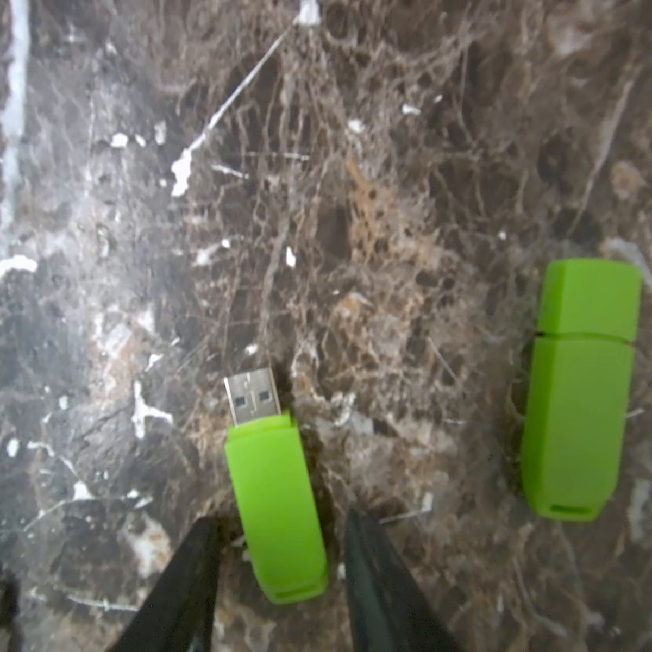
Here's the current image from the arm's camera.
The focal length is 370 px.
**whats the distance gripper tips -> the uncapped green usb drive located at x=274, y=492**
Approx. 0.6 inches

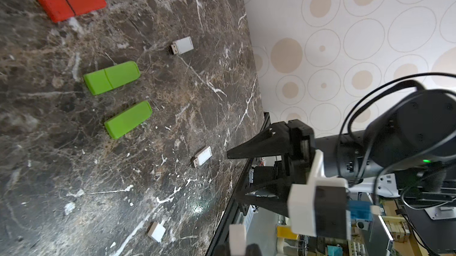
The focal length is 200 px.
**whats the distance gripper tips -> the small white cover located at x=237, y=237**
Approx. 0.4 inches

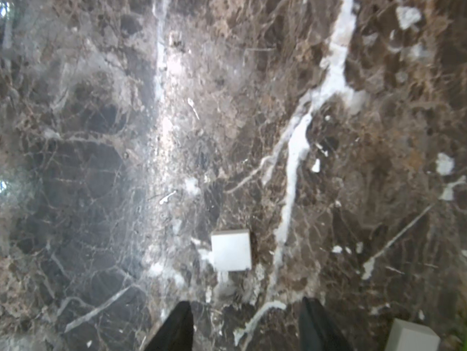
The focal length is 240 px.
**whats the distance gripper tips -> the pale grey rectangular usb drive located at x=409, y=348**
Approx. 3.2 inches

